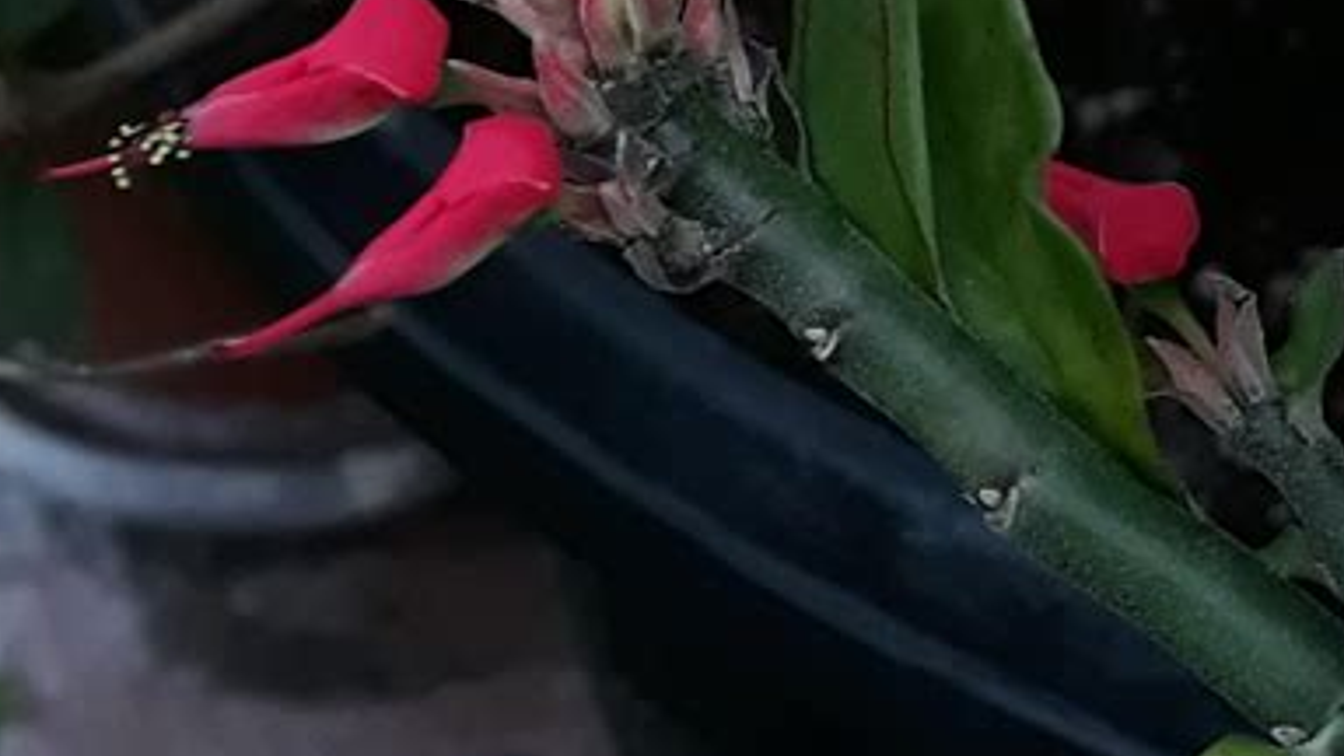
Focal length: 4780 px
From where the picture was taken, the green leaf at x=939, y=103 is about 0.327 m away.
The camera depth at the pink tubular flower at x=302, y=89 is 0.297 m.
Measured from the camera, point x=1328, y=701 is 0.312 m away.
Along the camera's viewing axis, point x=981, y=418 is 0.304 m out.
